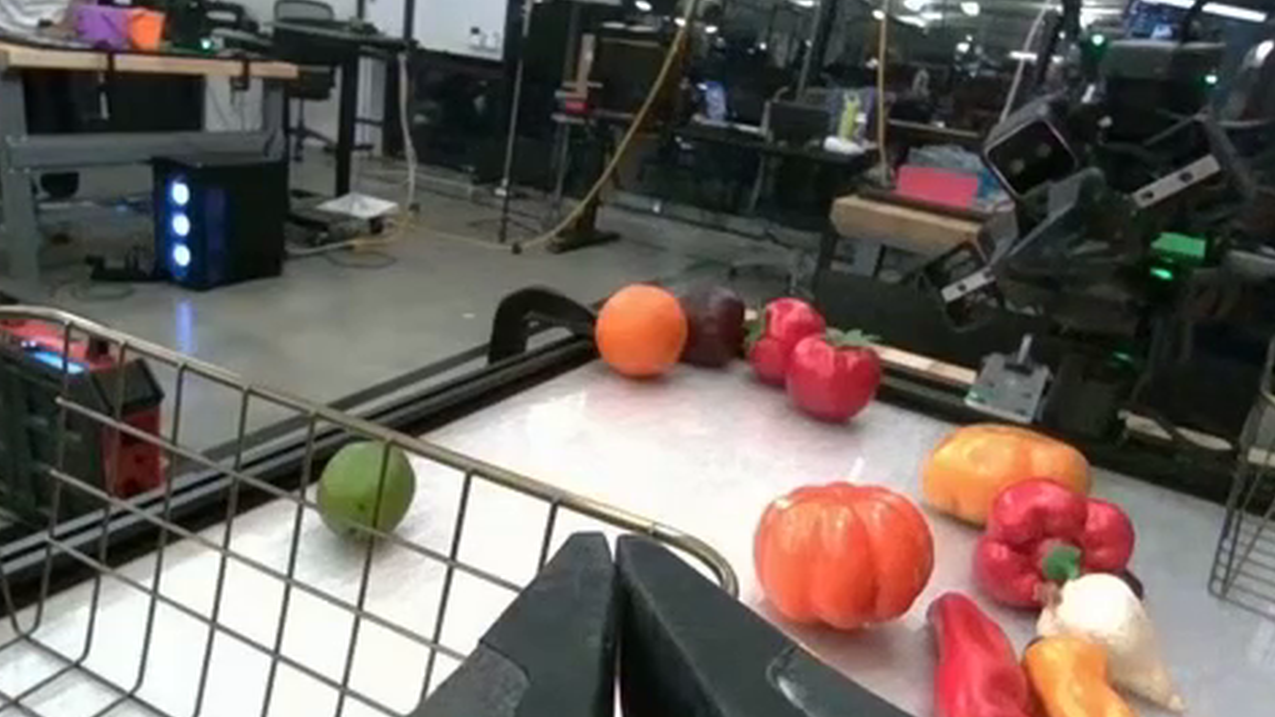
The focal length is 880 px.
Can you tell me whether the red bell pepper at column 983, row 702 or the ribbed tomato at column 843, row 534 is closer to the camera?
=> the red bell pepper
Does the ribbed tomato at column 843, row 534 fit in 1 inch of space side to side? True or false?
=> false
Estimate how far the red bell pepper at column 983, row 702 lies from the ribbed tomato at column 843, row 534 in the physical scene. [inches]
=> ~3.4 inches
